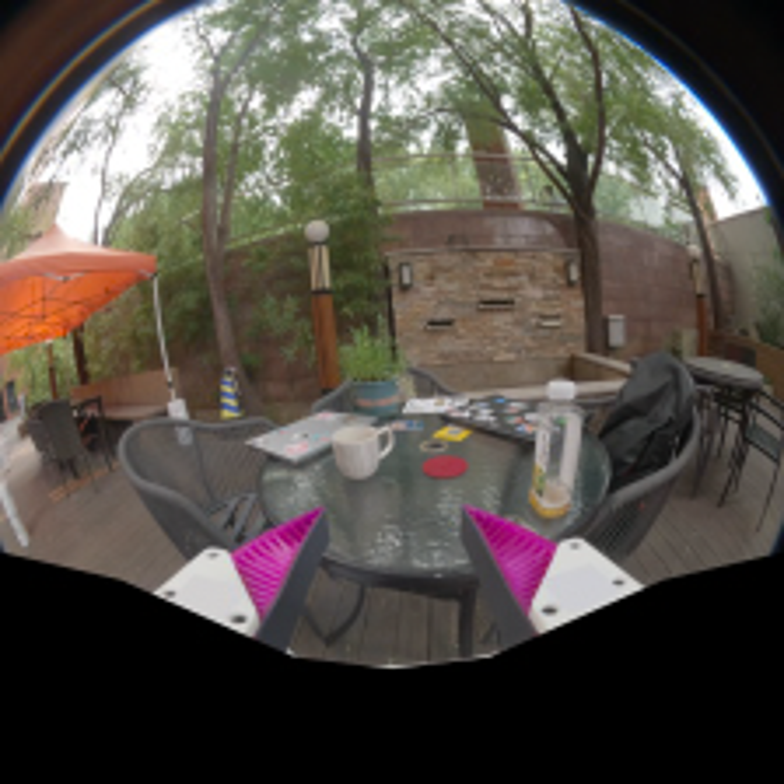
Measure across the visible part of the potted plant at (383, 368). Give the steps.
True size ≈ 16.6 cm
Opposite edges: (349, 380), (402, 362)
Size in pixels = √((402 − 349)² + (380 − 362)²) = 56 px
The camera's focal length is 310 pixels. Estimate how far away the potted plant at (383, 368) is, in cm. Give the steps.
Depth = focal length × true size / size in pixels = 310 × 16.6 / 56 = 91.9 cm
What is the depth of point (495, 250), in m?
3.067
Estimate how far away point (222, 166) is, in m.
2.423
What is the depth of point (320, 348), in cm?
262.5
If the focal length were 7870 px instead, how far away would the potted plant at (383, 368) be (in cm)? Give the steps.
Depth = focal length × true size / size in pixels = 7870 × 16.6 / 56 = 2332.9 cm
